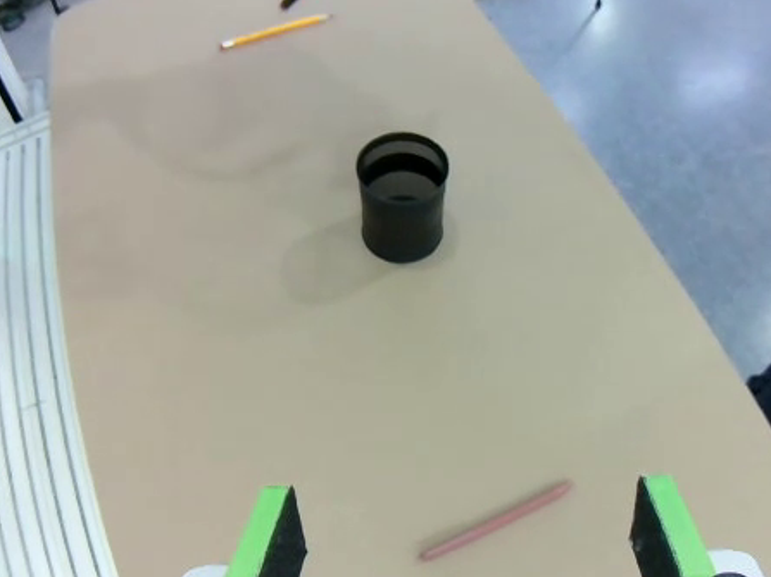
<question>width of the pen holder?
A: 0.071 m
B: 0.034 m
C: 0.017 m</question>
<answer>A</answer>
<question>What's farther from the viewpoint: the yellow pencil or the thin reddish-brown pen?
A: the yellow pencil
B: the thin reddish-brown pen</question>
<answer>A</answer>
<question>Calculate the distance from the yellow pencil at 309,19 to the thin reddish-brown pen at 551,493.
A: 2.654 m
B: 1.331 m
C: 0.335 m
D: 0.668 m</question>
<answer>D</answer>
